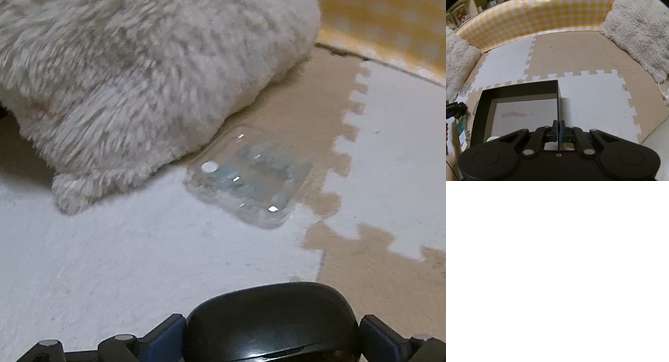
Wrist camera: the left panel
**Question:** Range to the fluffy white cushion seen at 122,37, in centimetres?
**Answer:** About 17.9 cm from the camera.

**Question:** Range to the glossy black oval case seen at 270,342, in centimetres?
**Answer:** About 11.9 cm from the camera.

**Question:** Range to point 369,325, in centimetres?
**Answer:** About 11.8 cm from the camera.

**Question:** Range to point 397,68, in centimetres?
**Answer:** About 38.9 cm from the camera.

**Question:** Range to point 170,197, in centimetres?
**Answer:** About 22.5 cm from the camera.

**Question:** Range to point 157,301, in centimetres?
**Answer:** About 17.3 cm from the camera.

